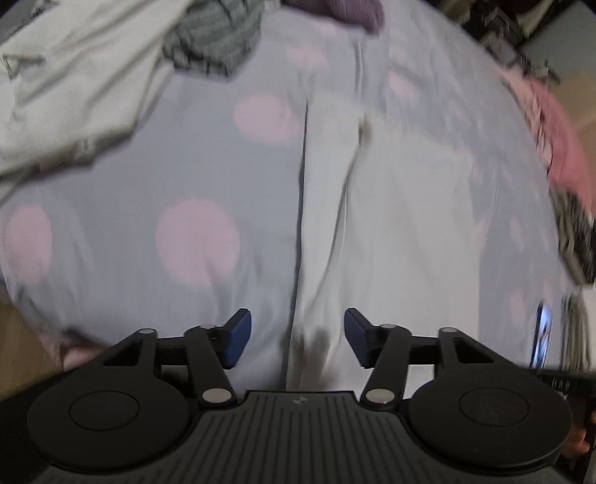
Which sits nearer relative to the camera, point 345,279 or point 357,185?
point 345,279

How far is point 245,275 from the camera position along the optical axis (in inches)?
8.43

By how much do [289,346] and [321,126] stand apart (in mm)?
229

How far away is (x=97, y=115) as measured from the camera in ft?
0.582

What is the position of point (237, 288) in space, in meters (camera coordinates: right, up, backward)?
(-0.048, -0.031, -0.209)

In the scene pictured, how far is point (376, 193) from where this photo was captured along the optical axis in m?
0.281

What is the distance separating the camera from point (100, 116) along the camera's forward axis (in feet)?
0.588

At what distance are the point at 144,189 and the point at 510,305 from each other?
484mm

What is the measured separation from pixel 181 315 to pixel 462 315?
291 millimetres

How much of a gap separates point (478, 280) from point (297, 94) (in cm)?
32.4

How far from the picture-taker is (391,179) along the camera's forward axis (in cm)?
29.5

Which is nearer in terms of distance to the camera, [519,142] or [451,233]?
[451,233]

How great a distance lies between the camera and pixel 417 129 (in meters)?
0.351

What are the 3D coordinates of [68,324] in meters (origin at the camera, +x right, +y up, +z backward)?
(-0.181, -0.059, -0.154)

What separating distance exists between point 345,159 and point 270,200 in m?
0.099

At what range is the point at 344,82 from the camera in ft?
1.081

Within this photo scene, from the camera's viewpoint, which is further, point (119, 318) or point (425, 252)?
point (425, 252)

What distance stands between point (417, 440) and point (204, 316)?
7.00 inches

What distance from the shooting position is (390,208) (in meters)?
0.281

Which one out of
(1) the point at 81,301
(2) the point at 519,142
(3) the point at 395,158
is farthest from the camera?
(2) the point at 519,142

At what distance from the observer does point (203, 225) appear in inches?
8.46

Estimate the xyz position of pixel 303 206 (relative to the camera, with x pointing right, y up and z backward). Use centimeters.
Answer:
(0.3, 3.8, -24.8)

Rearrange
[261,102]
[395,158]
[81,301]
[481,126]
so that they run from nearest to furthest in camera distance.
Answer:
[81,301], [261,102], [395,158], [481,126]
